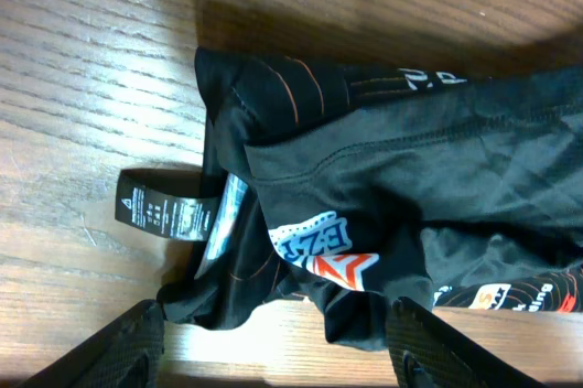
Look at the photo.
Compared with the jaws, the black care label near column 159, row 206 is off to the left.
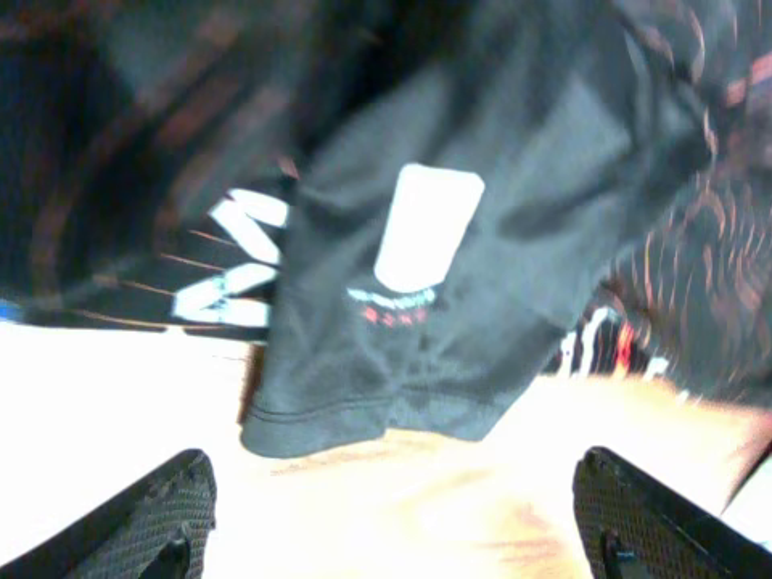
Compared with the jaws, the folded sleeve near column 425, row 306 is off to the right.
